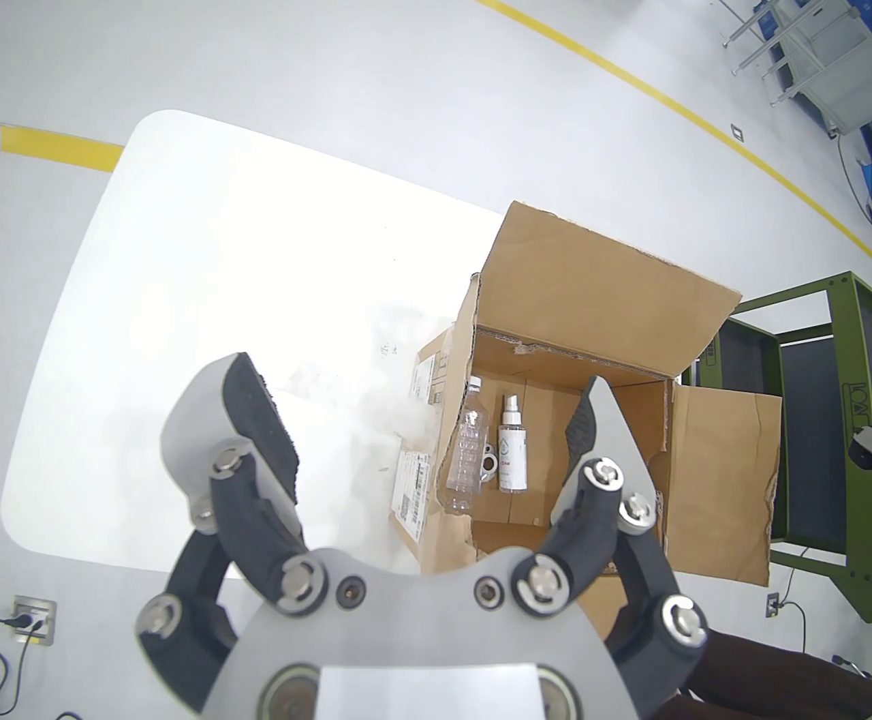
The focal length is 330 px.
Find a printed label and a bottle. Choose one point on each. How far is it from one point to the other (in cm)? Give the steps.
Printed label: at (413, 468), depth ≈ 36.9 cm
Bottle: at (513, 436), depth ≈ 46.4 cm
Gap in the image plane ≈ 14.1 cm
Depth gap = 46.4 - 36.9 = 9.5 cm
Distance = √(gap in the image plane² + depth gap²) = √(14.1² + 9.5²) = 17.0 cm
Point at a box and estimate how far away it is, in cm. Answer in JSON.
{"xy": [561, 306], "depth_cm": 33.2}
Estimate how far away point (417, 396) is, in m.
0.430
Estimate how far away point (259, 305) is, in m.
0.430
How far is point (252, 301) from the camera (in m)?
0.427
